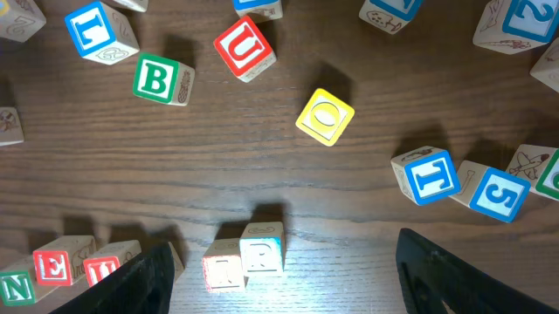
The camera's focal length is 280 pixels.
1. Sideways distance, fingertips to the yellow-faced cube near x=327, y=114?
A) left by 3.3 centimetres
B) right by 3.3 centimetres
B
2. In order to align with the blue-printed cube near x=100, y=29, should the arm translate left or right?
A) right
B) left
B
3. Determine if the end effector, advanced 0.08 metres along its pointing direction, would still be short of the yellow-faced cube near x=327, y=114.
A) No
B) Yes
B
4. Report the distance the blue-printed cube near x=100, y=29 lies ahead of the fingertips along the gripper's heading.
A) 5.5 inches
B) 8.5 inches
A
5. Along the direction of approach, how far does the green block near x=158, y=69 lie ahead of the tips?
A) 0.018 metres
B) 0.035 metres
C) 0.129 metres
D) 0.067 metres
C
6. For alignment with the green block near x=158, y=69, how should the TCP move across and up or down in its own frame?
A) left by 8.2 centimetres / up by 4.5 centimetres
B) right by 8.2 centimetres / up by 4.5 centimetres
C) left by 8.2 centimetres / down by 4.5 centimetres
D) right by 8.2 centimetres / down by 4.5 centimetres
A
